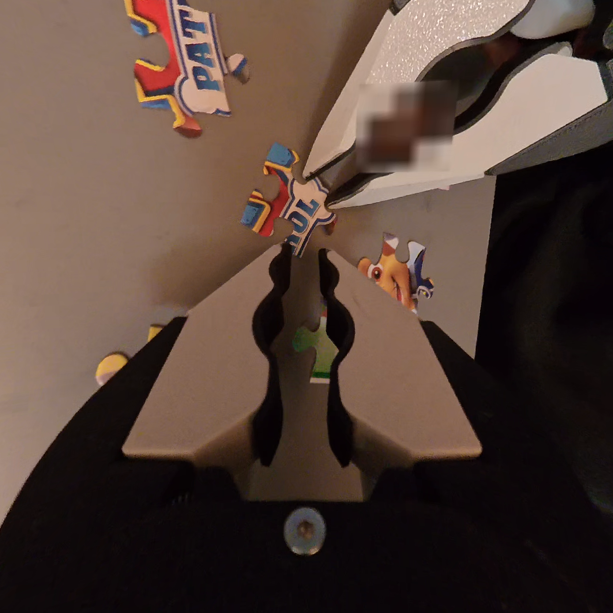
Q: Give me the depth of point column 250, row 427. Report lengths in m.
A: 0.070 m
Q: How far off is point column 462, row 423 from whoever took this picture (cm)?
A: 7.0 cm
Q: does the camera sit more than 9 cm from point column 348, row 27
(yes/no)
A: yes
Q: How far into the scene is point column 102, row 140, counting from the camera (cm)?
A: 11.5 cm
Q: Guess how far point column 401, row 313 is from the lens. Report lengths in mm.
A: 99 mm
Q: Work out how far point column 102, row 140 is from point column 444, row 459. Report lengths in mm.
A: 133 mm
